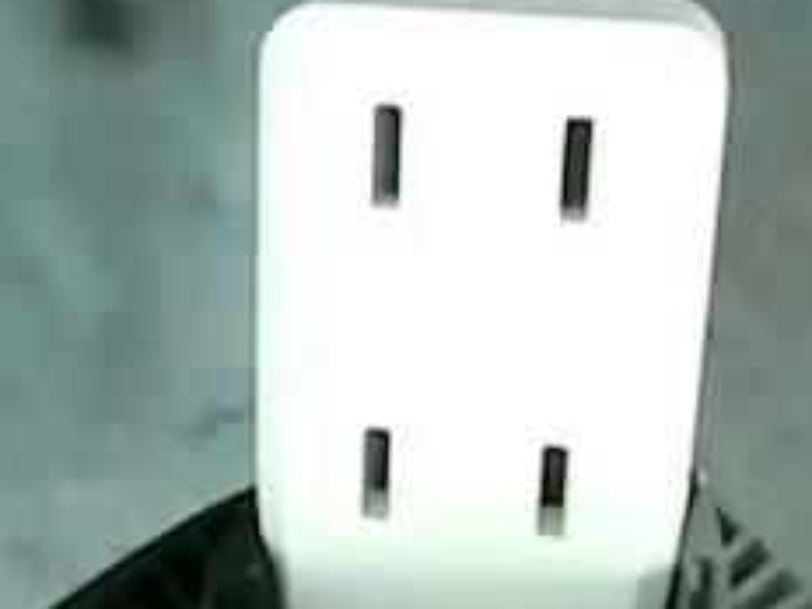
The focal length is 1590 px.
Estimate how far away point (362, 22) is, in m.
0.11
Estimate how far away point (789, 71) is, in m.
0.16
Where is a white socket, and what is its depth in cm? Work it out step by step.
Pixel: (491, 316)
Opposite edges: (256, 335), (703, 359)
Size in the image = √((703 - 256)² + (359 - 335)²) = 448 px
True size ≈ 3.4 cm
Distance = focal length · true size / size in the image = 1590 · 3.4 / 448 = 12.1 cm
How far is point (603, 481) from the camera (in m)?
0.12
